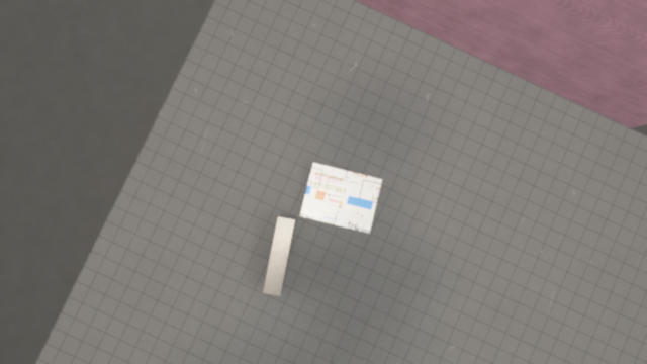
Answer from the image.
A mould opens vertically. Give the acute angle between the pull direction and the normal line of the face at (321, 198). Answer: ~0°
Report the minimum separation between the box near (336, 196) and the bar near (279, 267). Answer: ~0.4 cm
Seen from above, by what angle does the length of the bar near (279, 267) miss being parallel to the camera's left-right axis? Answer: ~79°
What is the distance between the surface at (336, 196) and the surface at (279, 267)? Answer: ~7.7 cm
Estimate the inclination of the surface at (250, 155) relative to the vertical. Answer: ~90°
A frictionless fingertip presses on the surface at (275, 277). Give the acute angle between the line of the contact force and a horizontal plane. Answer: ~90°
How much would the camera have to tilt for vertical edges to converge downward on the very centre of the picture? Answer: ~3°
